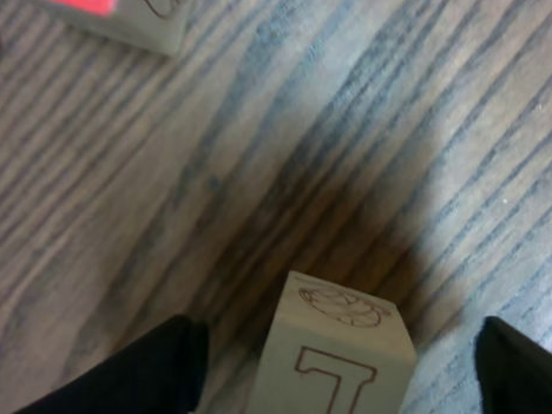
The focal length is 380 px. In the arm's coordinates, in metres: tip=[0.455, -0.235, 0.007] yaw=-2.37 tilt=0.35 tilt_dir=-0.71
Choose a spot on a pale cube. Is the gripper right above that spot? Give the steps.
Pale cube: at (333, 333)
Spot straight below the gripper: (324, 338)
Offset right in the image ≈ 0.003 m
Offset up in the image ≈ 0.009 m
Image right, in the arm's axes = (cos(yaw), sin(yaw)) = (cos(-2.37), sin(-2.37)) = (-0.717, -0.697)
Image up, in the arm's axes = (-sin(yaw), cos(yaw)) = (0.697, -0.717)
Move = offset right × image right + offset up × image up = 0.003 × (-0.717, -0.697) + 0.009 × (0.697, -0.717) = (0.004, -0.009) m
New position = tip + move = (0.455, -0.235) + (0.004, -0.009) = (0.459, -0.244) m
Distance to move = √(0.004² + (-0.009)²) = 0.010 m
Lined up (within 0.02 m)? 0.010 < 0.02, so yes
